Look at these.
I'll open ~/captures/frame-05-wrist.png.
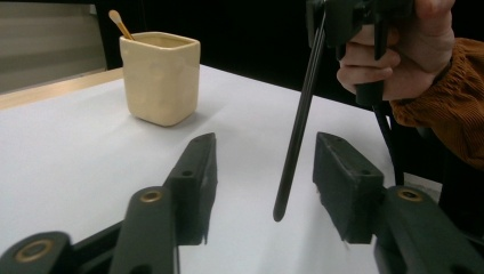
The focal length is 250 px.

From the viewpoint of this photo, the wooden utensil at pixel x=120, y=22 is 0.296 metres away.
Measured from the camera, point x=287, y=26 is 0.739 metres away.
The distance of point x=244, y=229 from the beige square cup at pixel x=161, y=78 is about 0.203 metres.
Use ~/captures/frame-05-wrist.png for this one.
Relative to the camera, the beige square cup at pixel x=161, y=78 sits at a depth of 0.304 metres.
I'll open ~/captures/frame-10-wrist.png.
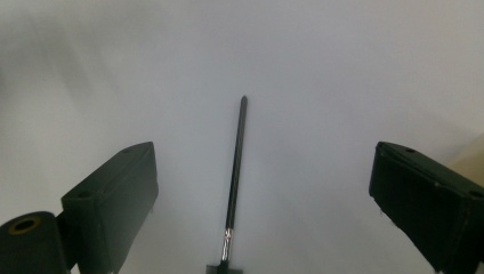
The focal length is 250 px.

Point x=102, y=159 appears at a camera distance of 0.217 metres.
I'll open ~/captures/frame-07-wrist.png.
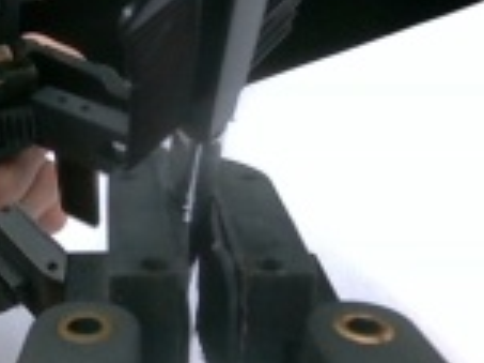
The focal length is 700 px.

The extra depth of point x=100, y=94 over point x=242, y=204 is 0.147 metres.
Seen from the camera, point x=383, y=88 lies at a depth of 0.506 metres.
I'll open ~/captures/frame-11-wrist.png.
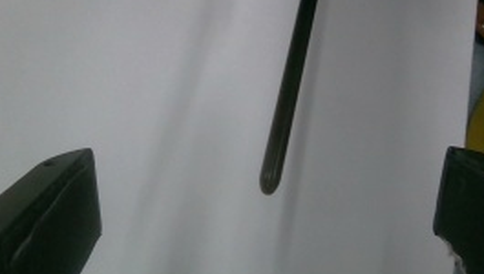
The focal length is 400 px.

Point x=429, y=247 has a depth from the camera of 0.181 metres.
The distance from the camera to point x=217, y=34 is 0.199 metres.
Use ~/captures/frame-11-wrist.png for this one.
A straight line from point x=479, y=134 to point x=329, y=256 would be 0.164 metres long.
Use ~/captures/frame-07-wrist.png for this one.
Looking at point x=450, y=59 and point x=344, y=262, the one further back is point x=450, y=59.
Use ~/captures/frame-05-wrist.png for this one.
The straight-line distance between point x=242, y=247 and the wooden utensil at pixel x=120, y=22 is 0.289 metres.
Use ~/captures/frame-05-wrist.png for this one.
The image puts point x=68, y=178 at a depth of 0.242 metres.
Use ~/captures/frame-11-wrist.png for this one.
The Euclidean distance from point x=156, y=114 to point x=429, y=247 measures 0.139 metres.
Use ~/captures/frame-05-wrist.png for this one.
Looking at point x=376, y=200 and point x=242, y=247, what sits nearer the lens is point x=376, y=200.
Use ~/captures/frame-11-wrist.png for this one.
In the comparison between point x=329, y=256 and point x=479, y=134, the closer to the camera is point x=329, y=256.
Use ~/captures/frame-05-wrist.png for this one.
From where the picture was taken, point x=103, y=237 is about 0.064 metres away.
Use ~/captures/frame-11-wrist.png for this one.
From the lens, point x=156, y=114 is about 0.184 metres away.
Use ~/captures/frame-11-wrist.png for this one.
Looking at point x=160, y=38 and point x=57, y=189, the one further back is point x=160, y=38.
